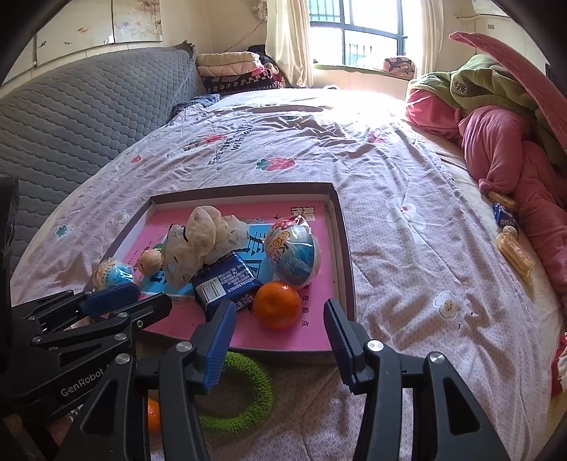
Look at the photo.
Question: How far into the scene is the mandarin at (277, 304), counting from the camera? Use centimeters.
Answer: Approximately 16.0 cm.

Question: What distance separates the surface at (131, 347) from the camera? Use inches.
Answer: About 3.1 in from the camera.

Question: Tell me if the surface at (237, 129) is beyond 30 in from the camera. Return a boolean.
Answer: False

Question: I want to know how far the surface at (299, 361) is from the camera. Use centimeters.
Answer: It's about 14.6 cm away.

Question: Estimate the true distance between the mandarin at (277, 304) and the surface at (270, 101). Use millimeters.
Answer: Approximately 1088 mm.

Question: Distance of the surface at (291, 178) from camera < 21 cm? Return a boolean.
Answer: False

